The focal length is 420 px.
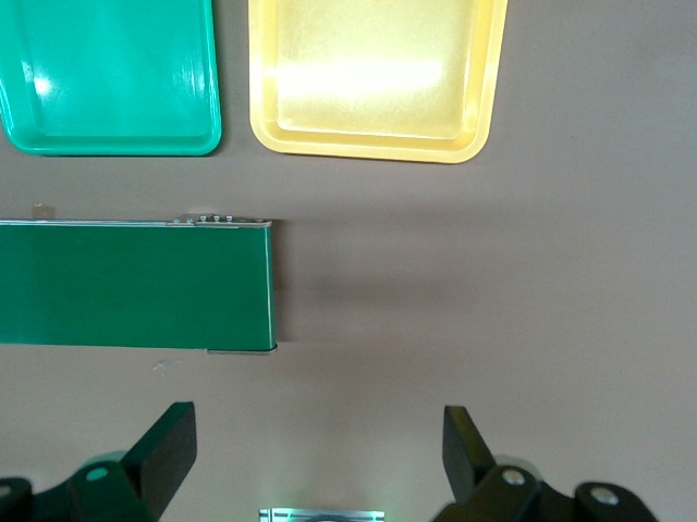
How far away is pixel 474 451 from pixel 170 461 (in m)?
0.09

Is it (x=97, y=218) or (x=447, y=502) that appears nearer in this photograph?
(x=97, y=218)

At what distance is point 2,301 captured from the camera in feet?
1.62

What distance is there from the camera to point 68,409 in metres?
0.62

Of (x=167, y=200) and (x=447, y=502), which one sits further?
(x=447, y=502)

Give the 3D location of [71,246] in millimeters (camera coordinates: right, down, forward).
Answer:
(-316, -19, 471)

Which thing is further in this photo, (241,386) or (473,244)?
(241,386)

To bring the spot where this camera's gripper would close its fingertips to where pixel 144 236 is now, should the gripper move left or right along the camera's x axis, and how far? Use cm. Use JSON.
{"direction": "left", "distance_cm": 21.9}

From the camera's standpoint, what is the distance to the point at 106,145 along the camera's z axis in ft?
1.60

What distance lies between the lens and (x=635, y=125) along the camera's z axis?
47.9 centimetres

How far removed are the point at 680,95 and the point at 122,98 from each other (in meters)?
0.64

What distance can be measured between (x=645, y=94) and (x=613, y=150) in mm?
66

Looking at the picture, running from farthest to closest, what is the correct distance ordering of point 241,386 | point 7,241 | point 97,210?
point 241,386 > point 97,210 > point 7,241

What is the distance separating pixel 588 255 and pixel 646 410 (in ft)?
0.84

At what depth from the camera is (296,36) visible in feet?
1.52

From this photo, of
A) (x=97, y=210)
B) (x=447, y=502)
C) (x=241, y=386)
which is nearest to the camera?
(x=97, y=210)

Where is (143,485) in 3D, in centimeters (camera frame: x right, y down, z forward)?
(-5.7, 6.1, 11.3)

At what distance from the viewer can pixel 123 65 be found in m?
0.48

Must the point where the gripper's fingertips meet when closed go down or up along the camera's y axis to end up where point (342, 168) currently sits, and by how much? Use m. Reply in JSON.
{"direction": "up", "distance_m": 0.174}

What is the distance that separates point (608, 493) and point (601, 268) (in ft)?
1.67

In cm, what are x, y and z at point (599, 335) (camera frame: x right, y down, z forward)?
(33.0, 9.7, 55.6)

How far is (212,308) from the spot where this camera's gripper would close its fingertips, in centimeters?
35.8

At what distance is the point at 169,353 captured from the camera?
1.926ft

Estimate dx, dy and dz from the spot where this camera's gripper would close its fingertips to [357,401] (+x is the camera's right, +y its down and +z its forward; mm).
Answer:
(20, 138, 435)

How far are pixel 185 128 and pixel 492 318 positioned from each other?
0.45m

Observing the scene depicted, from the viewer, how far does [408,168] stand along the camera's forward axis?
0.50m

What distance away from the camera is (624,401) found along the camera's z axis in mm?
584
